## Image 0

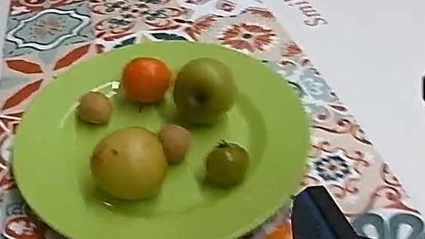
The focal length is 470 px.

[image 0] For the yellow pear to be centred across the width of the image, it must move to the right.
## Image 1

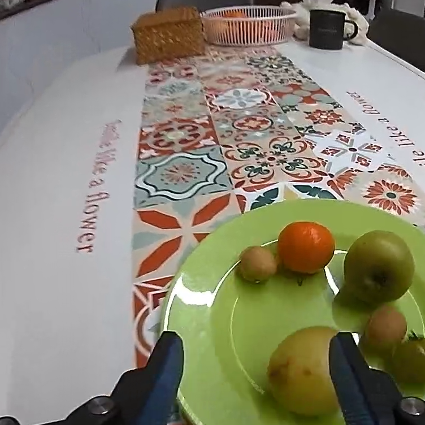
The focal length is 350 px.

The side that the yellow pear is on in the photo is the right.
